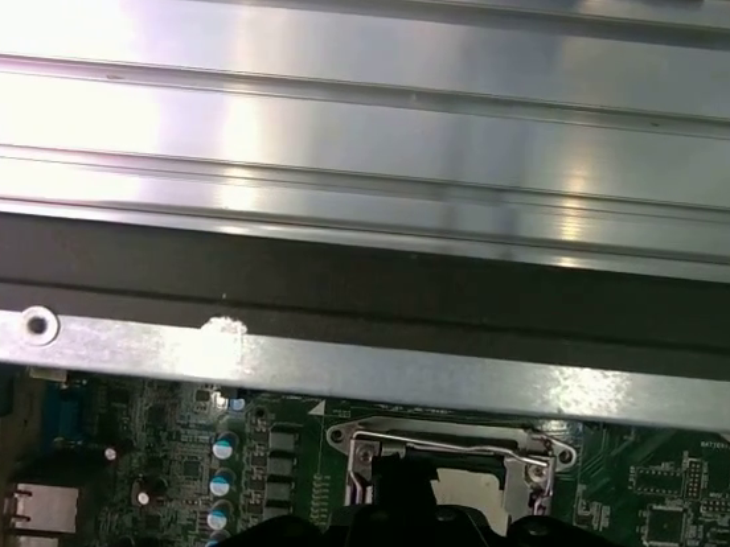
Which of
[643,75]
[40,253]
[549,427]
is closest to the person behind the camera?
[40,253]

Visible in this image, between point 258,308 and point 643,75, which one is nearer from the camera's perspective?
point 258,308

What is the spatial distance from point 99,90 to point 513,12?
188 millimetres

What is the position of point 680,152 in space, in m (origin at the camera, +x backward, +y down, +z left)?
(-0.236, -0.055, -0.144)

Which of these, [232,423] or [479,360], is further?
[232,423]

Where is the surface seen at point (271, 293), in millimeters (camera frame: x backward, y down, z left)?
(-64, 3, 11)

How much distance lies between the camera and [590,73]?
9.27 inches

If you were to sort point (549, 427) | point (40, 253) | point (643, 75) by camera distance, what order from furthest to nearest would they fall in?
point (643, 75), point (549, 427), point (40, 253)

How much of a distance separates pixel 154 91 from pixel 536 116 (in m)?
0.172

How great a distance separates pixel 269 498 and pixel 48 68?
209 millimetres

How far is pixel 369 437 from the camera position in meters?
0.214

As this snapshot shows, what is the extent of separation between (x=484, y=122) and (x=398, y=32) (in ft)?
0.183

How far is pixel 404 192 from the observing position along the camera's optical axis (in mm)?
238

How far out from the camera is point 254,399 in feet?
0.711

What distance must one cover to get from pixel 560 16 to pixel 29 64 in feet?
0.774

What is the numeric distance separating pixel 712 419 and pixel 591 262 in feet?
0.595

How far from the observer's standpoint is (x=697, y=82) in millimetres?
235

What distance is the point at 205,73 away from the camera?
9.19 inches

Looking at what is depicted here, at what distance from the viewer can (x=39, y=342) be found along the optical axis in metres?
0.065

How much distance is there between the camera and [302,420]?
217mm

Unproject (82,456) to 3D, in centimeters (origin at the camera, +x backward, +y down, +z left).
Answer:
(-21.2, 7.5, 11.5)

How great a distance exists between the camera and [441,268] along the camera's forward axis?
6.6 cm
